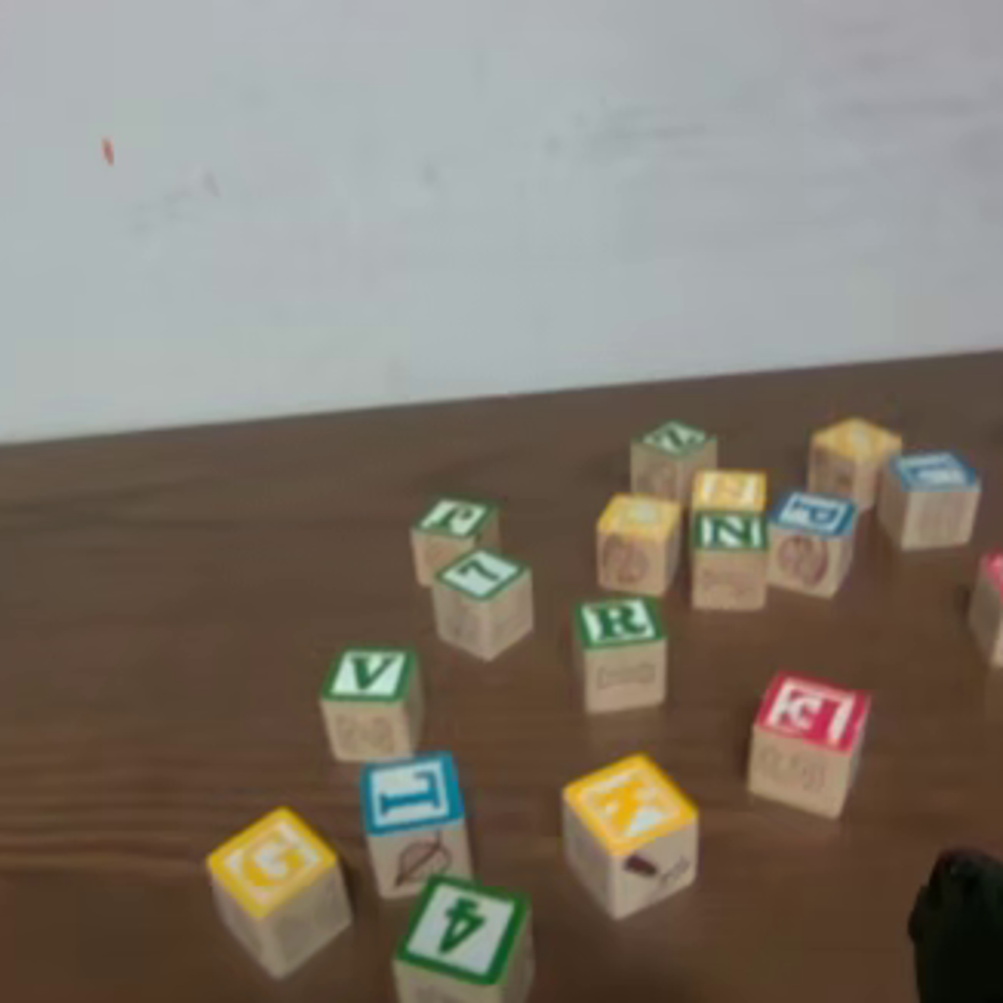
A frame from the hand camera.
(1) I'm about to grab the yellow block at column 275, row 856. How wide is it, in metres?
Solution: 0.029 m
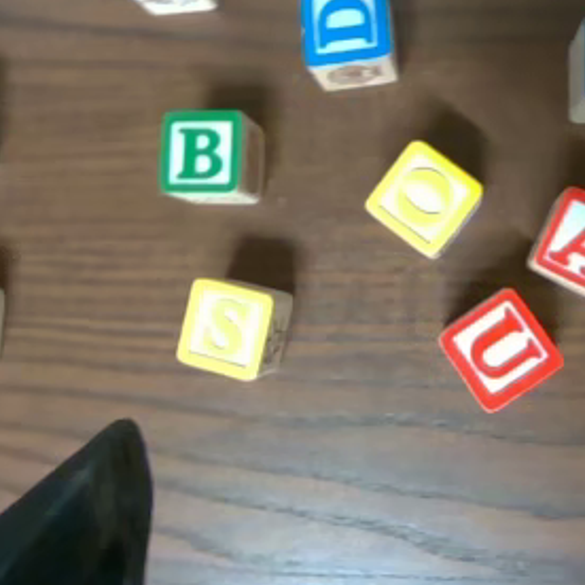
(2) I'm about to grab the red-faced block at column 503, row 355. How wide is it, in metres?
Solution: 0.030 m
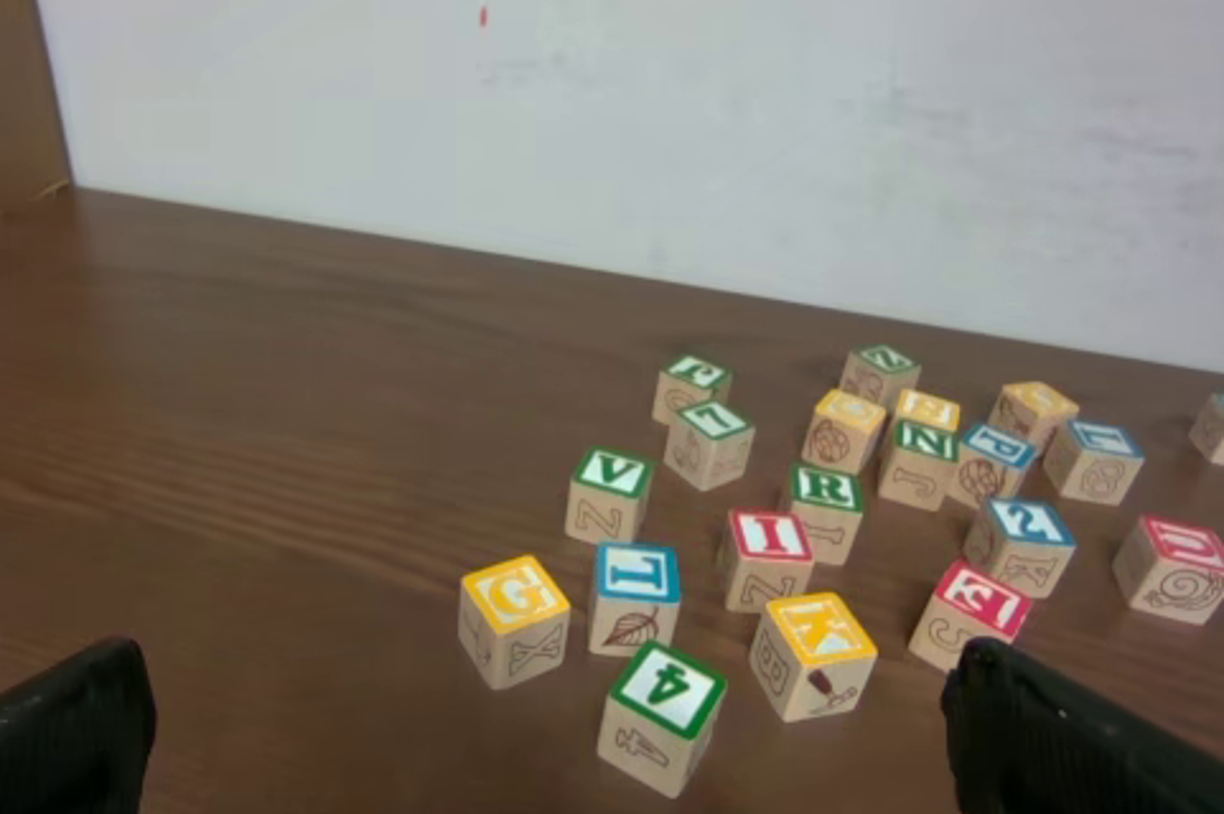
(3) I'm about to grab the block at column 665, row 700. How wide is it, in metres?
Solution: 0.033 m
